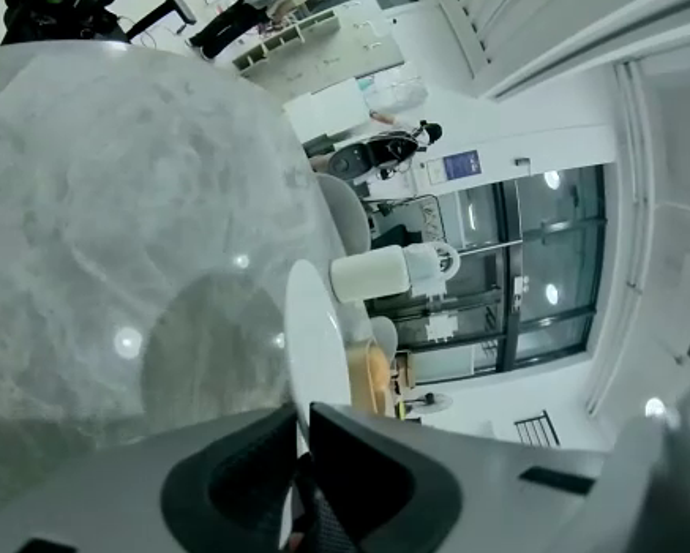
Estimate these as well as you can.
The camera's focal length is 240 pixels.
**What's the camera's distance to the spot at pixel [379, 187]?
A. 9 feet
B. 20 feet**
A.

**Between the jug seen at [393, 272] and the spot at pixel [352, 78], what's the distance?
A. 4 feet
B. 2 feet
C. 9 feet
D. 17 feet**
C.

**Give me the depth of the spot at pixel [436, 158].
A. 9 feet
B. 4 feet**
A.

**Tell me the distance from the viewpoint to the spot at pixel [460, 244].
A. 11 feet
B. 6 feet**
A.

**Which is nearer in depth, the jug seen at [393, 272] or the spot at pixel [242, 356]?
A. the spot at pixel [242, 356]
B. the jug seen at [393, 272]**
A.

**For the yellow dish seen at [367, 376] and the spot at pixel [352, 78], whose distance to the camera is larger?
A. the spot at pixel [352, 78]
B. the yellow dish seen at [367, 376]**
A.

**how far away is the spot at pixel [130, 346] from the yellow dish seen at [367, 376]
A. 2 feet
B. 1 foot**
B.

